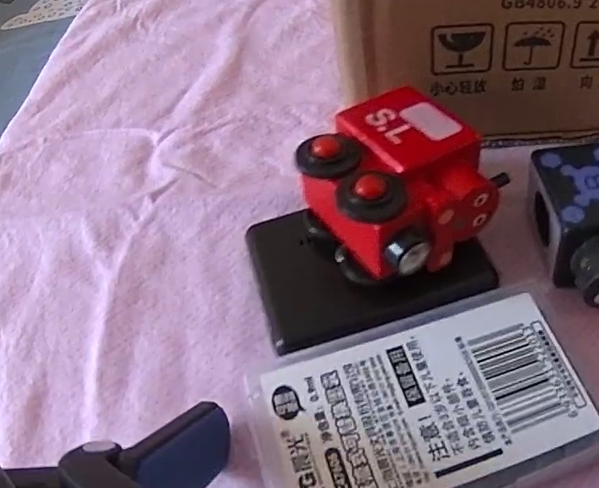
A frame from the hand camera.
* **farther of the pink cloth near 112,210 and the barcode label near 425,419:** the pink cloth
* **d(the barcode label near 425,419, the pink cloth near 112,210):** 5.5 in
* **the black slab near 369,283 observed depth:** 6.6 in
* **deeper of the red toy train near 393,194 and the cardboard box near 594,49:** the cardboard box
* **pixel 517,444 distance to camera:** 5.1 in
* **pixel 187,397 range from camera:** 6.5 in
